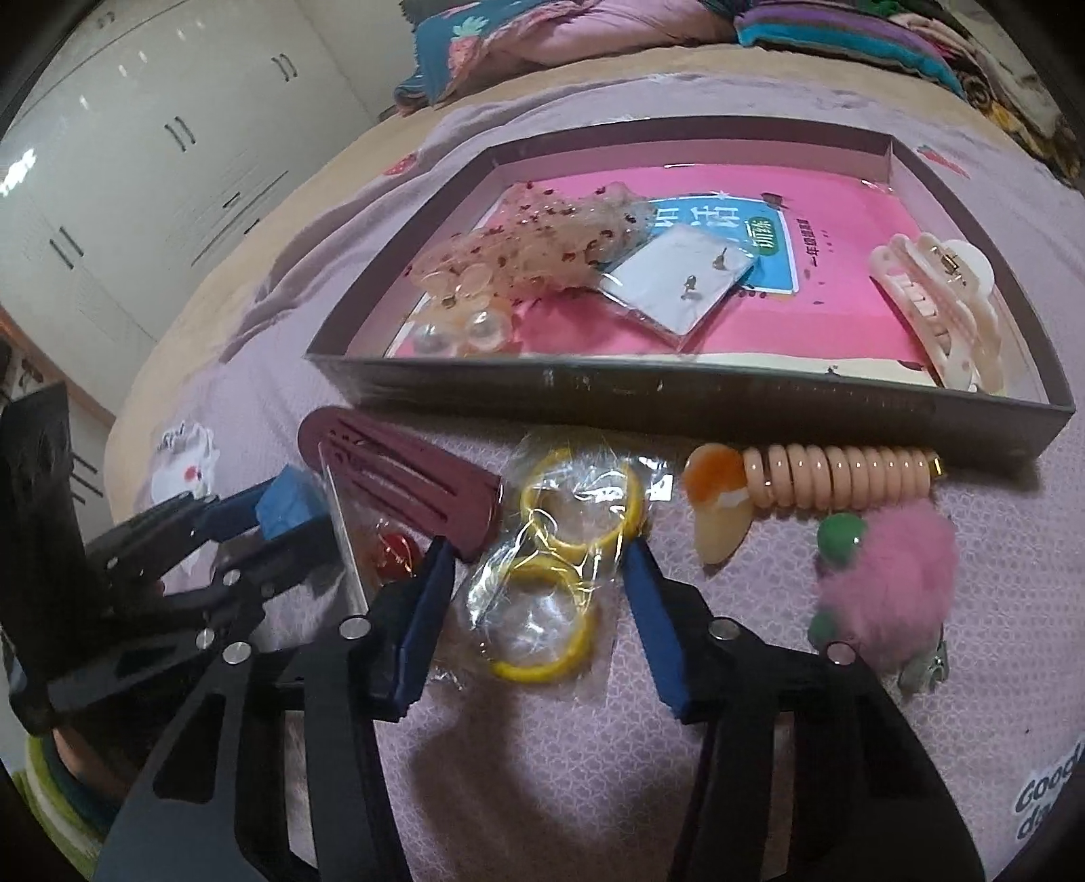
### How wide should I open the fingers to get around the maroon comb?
Something like 3.0 cm.

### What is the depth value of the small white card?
The small white card sits about 14.6 cm away.

